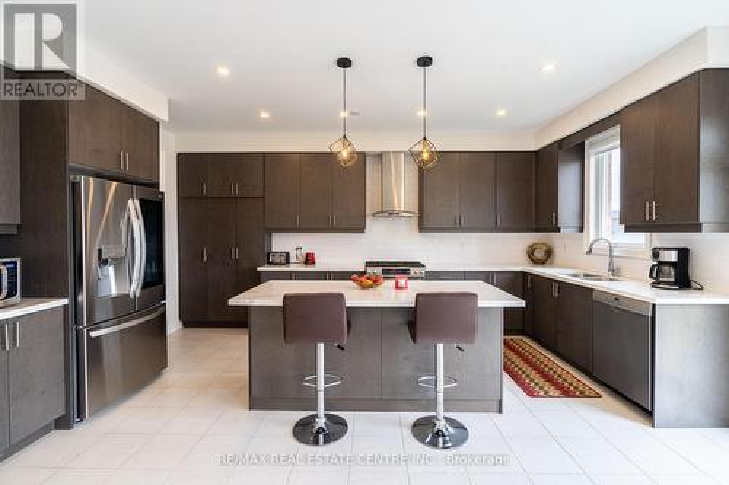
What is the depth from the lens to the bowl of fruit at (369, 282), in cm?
300.2
